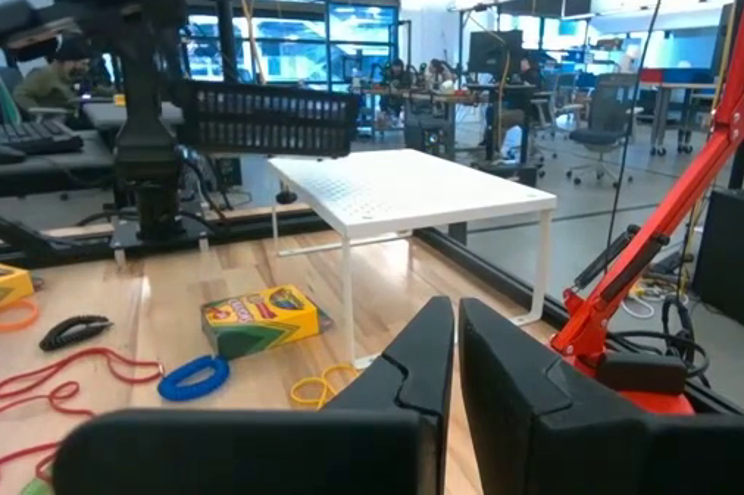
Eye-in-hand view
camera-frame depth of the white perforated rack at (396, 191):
48 cm
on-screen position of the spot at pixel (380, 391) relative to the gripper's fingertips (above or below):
below
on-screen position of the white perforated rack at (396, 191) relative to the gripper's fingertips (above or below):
above
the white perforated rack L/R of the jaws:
left
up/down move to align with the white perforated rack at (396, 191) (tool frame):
down by 7 cm
